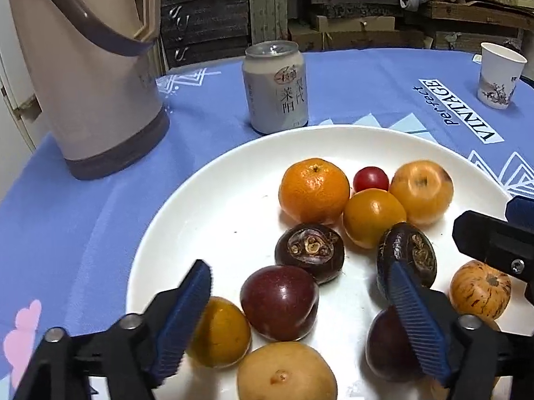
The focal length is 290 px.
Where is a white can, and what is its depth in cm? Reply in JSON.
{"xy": [272, 66], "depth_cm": 25.5}
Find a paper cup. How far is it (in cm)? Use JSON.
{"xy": [503, 65], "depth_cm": 29.4}
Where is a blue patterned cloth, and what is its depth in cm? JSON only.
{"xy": [519, 143], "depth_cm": 27.8}
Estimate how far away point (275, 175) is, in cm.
23.3
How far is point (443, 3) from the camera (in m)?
0.944
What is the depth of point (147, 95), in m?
0.290
